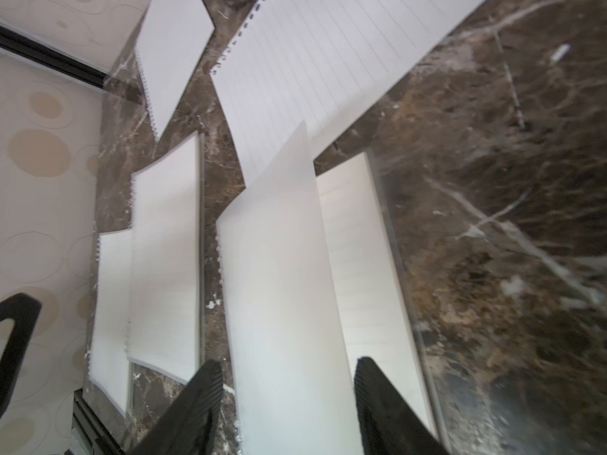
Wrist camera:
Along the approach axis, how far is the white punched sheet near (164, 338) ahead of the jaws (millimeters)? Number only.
153
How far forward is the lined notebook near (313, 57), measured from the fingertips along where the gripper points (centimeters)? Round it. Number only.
17
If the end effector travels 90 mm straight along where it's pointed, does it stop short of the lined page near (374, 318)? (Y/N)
N
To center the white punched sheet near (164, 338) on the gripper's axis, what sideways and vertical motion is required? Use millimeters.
150 left, 161 down
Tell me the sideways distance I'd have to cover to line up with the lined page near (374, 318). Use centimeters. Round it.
5 right
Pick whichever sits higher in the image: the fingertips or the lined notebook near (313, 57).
the lined notebook near (313, 57)
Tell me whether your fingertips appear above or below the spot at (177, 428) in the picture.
above
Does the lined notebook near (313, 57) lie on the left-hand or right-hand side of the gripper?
right
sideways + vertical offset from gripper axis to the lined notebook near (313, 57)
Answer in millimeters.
18 right, 109 up
